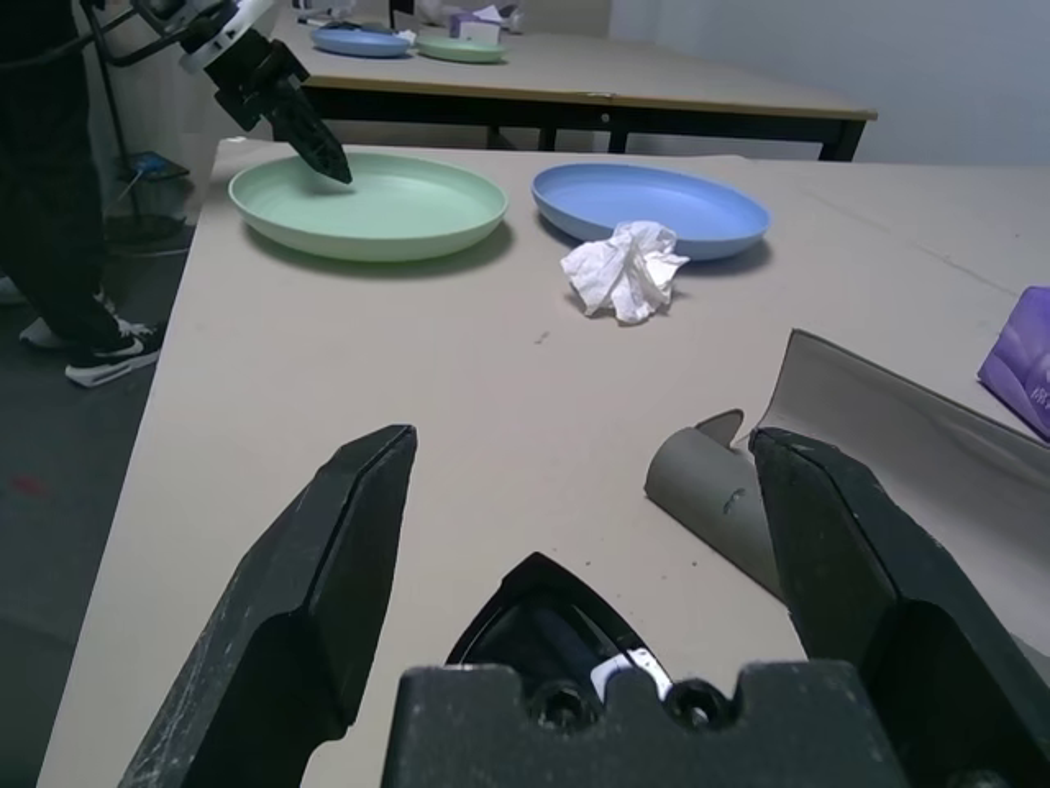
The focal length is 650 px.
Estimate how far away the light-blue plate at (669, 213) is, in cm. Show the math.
Physical span ≈ 18.4 cm
Opposite edges: (532, 189), (764, 230)
Span in pixels = √((764 - 532)² + (230 - 189)²) = 236 px
Depth = focal length × physical span / span in pixels = 650 × 18.4 / 236 = 50.7 cm
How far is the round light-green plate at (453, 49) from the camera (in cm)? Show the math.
Physical span ≈ 16.0 cm
Opposite edges: (416, 45), (503, 56)
Span in pixels = √((503 - 416)² + (56 - 45)²) = 88 px
Depth = focal length × physical span / span in pixels = 650 × 16.0 / 88 = 118.2 cm
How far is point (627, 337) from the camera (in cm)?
35.9
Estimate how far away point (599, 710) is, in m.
0.059
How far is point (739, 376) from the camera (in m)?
0.337
